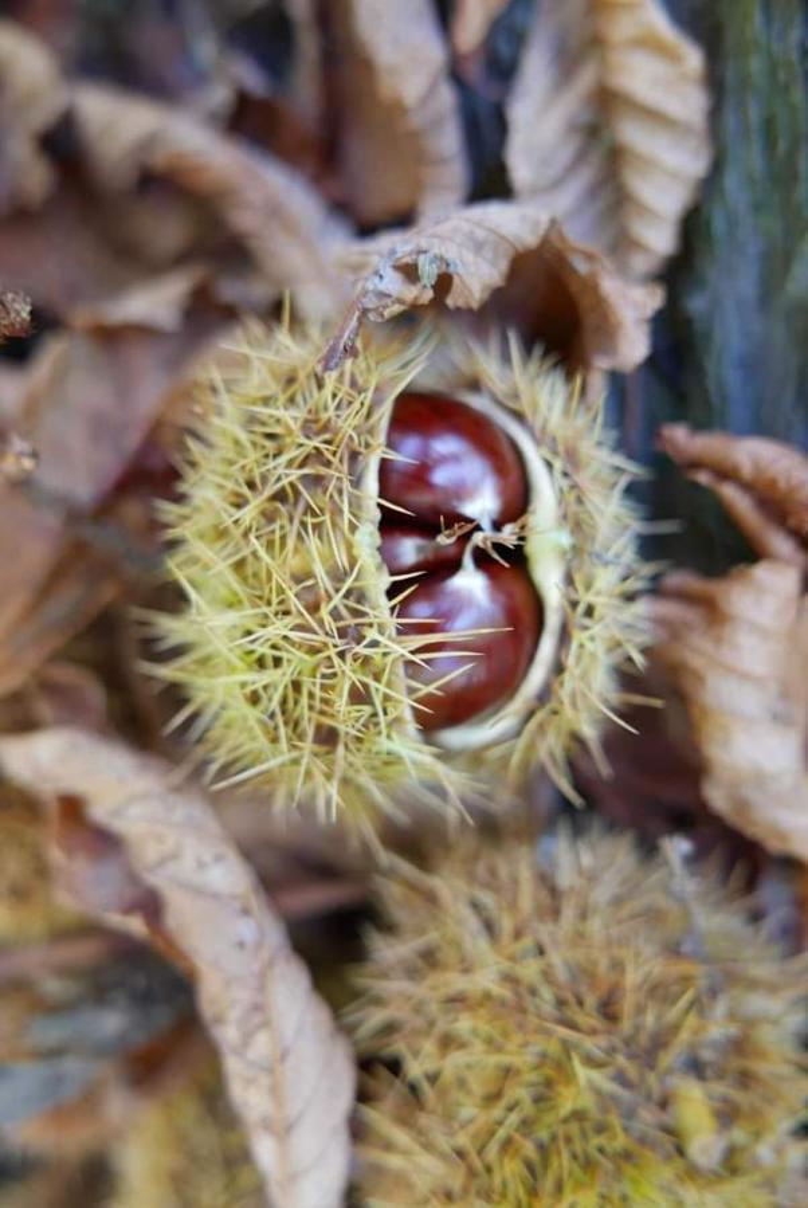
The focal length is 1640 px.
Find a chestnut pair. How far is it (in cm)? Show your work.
Location: (457, 556)
Opposite edges: (438, 395), (475, 714)
Span in the image = sqrt((475 - 438)^2 + (714 - 395)^2) = 321 px
Actual span ≈ 4.3 cm
Distance from the camera = focal length * actual span / span in the image = 1640 * 4.3 / 321 = 22.0 cm
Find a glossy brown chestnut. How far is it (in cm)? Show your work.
Location: (490, 650)
Opposite edges: (439, 729), (498, 563)
Span in the image = sqrt((498 - 439)^2 + (729 - 563)^2) = 176 px
Actual span ≈ 2.4 cm
Distance from the camera = focal length * actual span / span in the image = 1640 * 2.4 / 176 = 22.4 cm
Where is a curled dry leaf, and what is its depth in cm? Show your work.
Location: (503, 282)
Opposite edges: (342, 255), (654, 309)
Span in the image = sqrt((654 - 342)^2 + (309 - 255)^2) = 317 px
Actual span ≈ 4.4 cm
Distance from the camera = focal length * actual span / span in the image = 1640 * 4.4 / 317 = 22.8 cm
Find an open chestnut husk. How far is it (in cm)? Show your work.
Location: (397, 572)
Opposite edges: (228, 781), (542, 363)
Span in the image = sqrt((542 - 228)^2 + (781 - 363)^2) = 523 px
Actual span ≈ 7.2 cm
Distance from the camera = focal length * actual span / span in the image = 1640 * 7.2 / 523 = 22.6 cm
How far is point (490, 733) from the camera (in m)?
0.236
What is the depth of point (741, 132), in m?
0.260
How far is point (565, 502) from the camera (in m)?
0.229
